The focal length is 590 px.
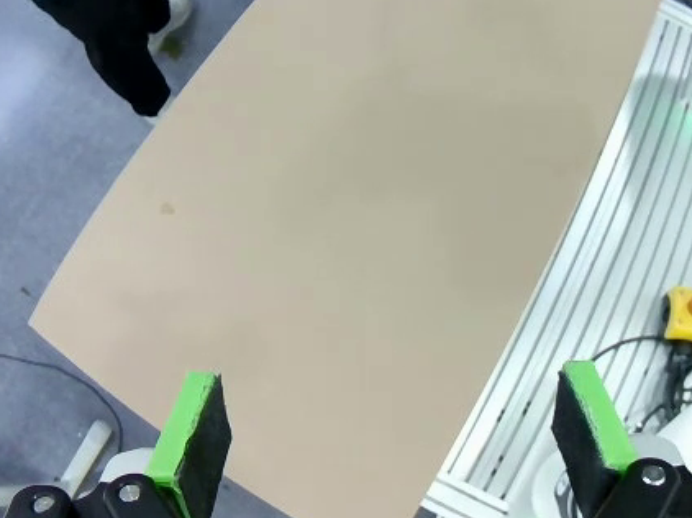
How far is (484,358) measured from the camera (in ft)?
2.39

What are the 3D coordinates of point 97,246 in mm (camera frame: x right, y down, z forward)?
(-364, -14, 821)

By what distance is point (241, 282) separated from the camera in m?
0.79

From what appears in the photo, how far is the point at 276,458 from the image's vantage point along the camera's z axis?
72.0 cm

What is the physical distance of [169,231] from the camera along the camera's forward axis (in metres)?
0.81

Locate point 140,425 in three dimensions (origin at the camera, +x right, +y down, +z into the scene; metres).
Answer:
(-0.607, 0.492, 1.640)

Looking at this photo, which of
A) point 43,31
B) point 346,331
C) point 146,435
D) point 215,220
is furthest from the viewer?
point 43,31

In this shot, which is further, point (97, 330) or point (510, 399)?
point (510, 399)

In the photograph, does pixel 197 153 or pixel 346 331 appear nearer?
pixel 346 331

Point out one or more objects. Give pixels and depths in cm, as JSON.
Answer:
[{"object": "tan table", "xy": [392, 143], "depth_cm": 81.9}]

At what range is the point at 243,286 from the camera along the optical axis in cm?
78.4

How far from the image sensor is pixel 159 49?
1.99 metres

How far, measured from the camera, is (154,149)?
85.4cm

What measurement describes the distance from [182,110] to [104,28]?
1.862 feet

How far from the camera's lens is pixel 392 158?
81.4 centimetres

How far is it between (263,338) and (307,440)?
14.2 cm

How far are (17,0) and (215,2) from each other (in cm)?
99.5

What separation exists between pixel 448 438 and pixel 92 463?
1.27 m
